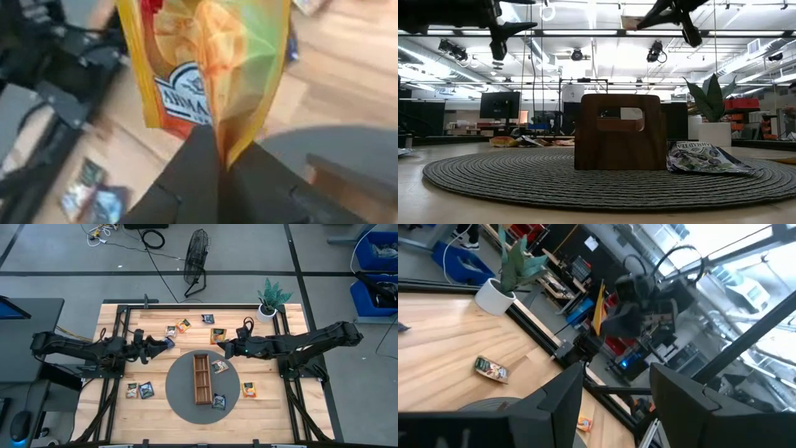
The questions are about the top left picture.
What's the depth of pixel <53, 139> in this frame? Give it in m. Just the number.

0.644

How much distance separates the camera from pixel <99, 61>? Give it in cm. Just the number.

62.6

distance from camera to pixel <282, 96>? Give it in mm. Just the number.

431

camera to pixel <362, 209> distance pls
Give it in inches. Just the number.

11.6

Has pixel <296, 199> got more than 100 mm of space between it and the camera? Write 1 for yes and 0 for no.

0

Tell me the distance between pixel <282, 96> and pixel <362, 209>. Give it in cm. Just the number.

15.8

